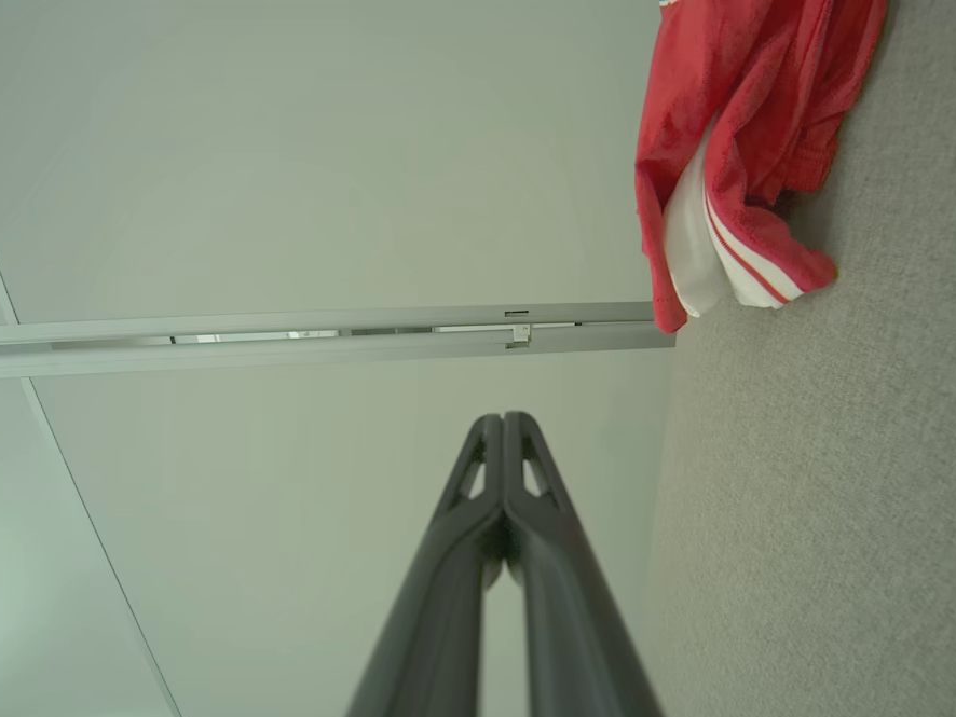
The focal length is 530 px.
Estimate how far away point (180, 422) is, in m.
0.818
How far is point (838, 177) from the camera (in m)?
0.192
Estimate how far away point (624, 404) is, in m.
0.811
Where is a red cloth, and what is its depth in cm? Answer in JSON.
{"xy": [762, 60], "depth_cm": 18.9}
